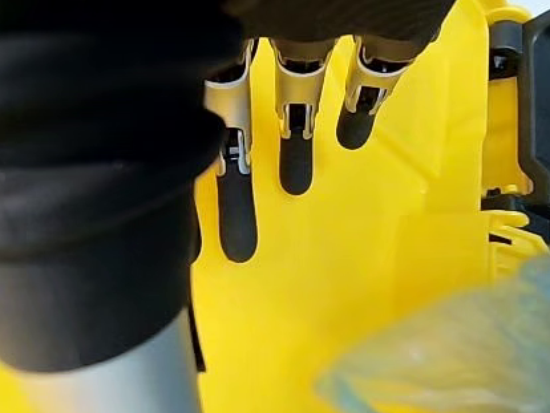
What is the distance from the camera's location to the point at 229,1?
0.055 m

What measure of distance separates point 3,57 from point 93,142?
13 mm

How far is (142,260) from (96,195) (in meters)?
0.013

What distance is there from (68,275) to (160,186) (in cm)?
1.6

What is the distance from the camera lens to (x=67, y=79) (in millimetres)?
43

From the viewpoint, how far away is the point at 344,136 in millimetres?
167

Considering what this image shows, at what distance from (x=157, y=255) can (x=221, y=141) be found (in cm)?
2.0

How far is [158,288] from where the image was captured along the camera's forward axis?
0.200 ft

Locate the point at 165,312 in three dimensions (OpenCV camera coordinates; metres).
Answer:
(-0.017, 0.016, 0.063)

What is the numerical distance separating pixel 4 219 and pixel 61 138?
1.2 cm

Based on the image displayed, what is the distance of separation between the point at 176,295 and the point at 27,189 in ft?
0.089

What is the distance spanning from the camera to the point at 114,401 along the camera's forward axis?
0.062m

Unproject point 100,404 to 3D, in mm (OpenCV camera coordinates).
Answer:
(-26, 29, 62)

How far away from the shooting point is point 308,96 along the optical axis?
14.2 cm

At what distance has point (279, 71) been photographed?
0.429 ft

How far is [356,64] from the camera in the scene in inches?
5.12

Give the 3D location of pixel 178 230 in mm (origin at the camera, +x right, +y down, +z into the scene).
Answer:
(-15, 4, 61)

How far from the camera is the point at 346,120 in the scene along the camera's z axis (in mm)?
160
